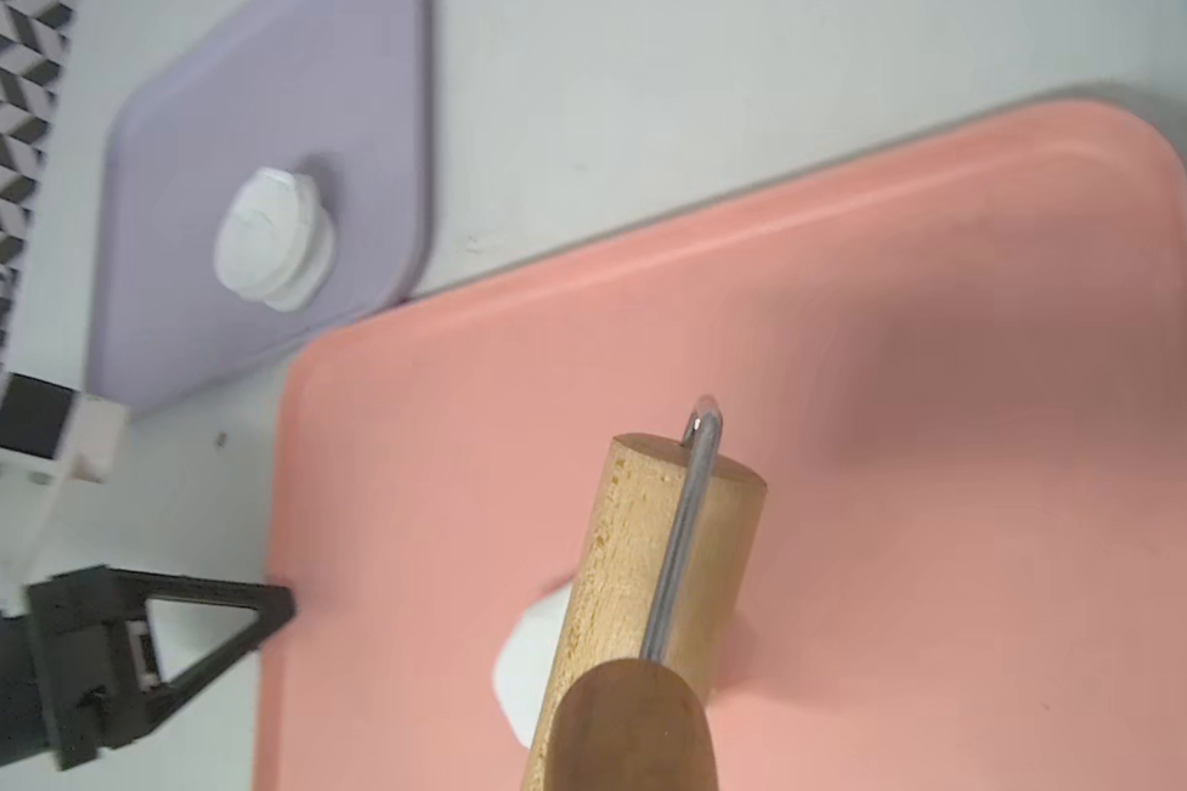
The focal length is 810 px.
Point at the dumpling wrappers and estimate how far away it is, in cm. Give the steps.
Pixel: (270, 241)
Endpoints: (256, 303), (299, 173)
Size in pixels = √((299 - 256)² + (303 - 173)²) = 137 px
Real size ≈ 6.7 cm
Depth = focal length × real size / size in pixels = 810 × 6.7 / 137 = 39.6 cm
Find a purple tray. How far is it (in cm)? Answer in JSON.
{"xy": [295, 21], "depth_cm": 49.3}
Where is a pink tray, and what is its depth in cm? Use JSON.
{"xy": [1001, 676], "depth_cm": 22.2}
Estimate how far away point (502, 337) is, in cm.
34.5
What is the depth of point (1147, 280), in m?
0.220
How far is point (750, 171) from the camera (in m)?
0.295
